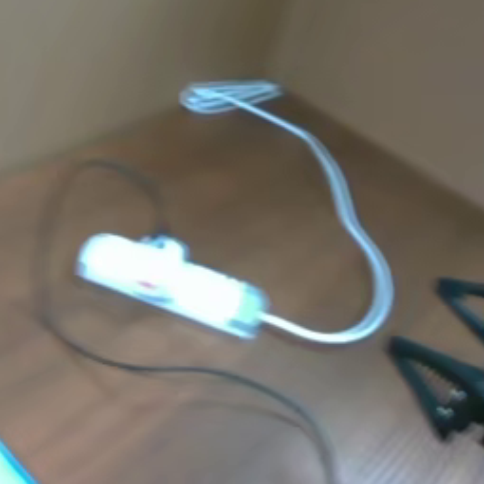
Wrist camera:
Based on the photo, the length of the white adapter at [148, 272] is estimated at 213 millimeters.
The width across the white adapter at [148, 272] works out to 67 millimeters.
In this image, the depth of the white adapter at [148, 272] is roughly 649 millimeters.
